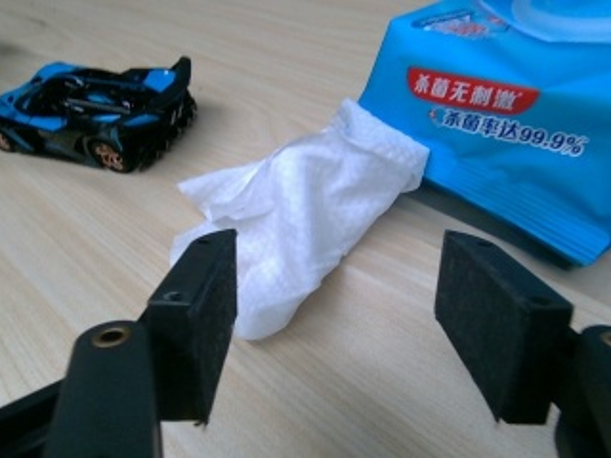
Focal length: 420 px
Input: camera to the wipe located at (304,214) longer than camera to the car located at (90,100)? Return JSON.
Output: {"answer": false}
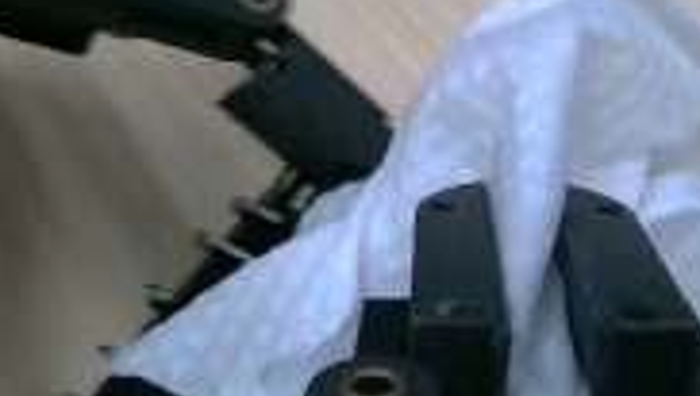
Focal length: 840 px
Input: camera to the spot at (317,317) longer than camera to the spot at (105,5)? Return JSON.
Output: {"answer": false}
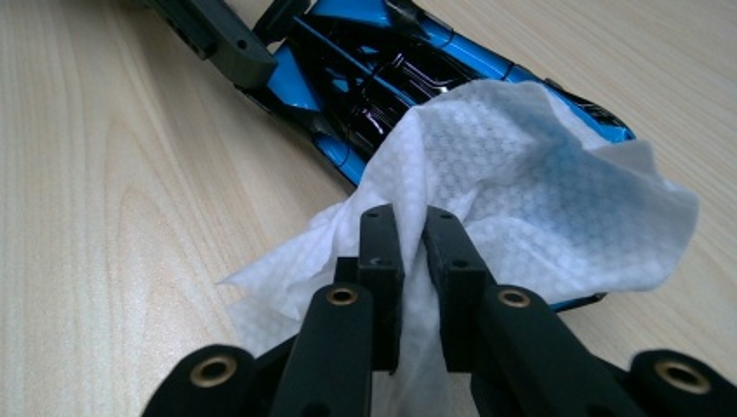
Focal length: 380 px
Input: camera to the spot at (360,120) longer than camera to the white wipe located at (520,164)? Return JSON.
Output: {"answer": true}
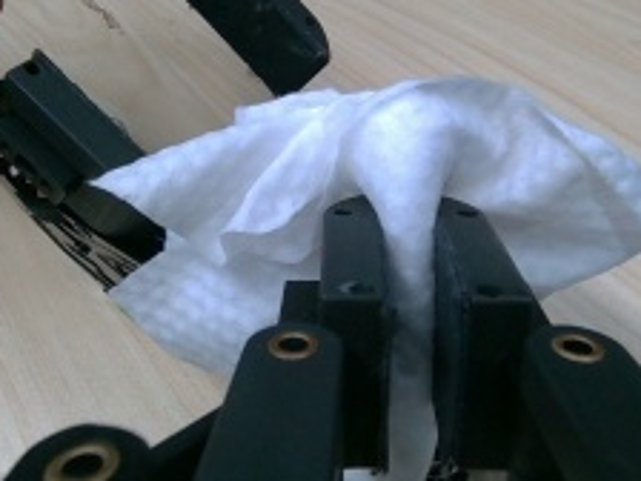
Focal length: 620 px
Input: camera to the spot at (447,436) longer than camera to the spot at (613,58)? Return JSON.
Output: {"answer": false}
